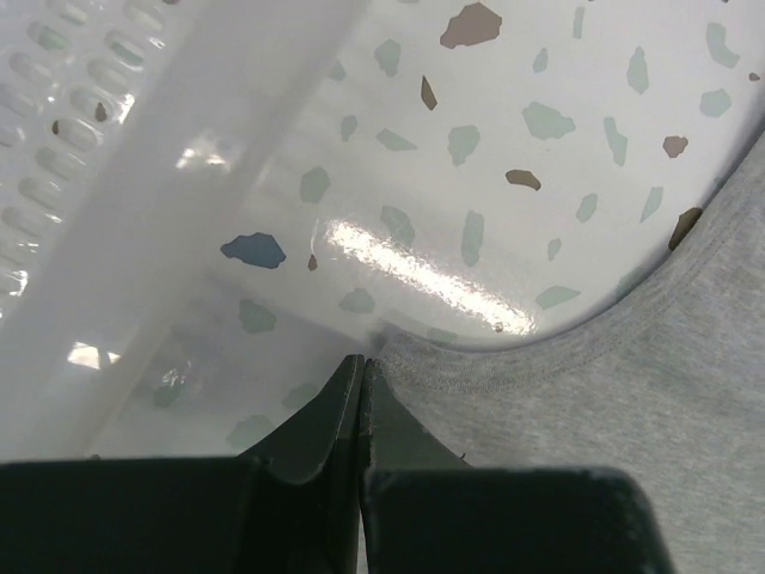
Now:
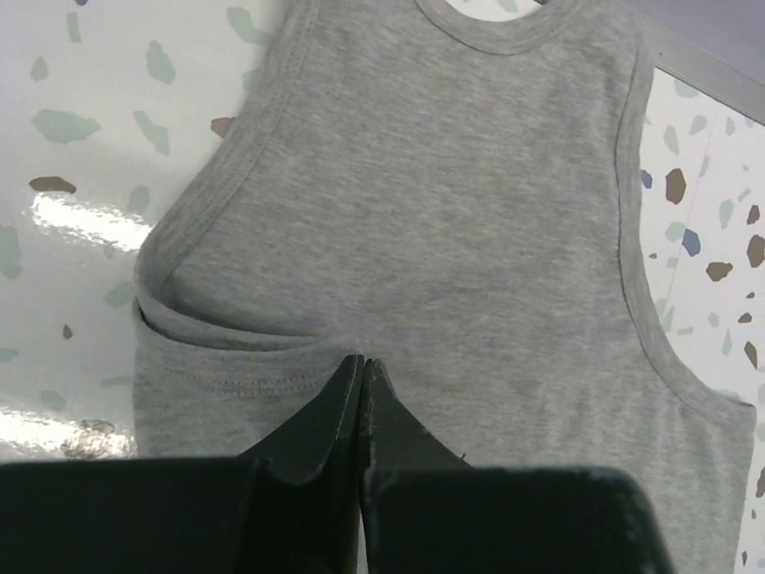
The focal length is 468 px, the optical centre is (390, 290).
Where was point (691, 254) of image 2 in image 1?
out of view
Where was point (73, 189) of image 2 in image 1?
[538, 186]
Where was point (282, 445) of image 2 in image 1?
on the gripper
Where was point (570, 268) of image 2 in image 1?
out of view
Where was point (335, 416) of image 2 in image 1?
on the gripper
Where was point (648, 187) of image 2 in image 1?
out of view
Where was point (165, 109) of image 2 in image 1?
[631, 119]
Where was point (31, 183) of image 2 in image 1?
[507, 174]
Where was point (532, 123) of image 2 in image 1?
out of view
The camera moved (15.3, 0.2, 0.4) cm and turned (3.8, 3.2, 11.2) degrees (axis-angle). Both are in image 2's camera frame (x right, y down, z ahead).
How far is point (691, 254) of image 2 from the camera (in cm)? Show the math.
Match in image 1: out of view, so can't triangulate
Depth ≈ 25.4 cm
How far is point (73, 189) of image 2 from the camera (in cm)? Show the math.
Match in image 1: (538, 186)
Lens distortion: small
With the camera's turn undone = (538, 186) rotated by (-3.8, -3.2, -11.2) degrees = (489, 196)
Shift in x = 489 - 73 = 416 px
Pixels from centre = 489 - 390 = 99 px
Depth = (focal length · move right - pixels from centre · move ahead) / shift = (468 · 15.3 - 99 · 0.4) / 416 = (7160.4 - 39.6) / 416 = 7120.8 / 416 = 17.1 cm
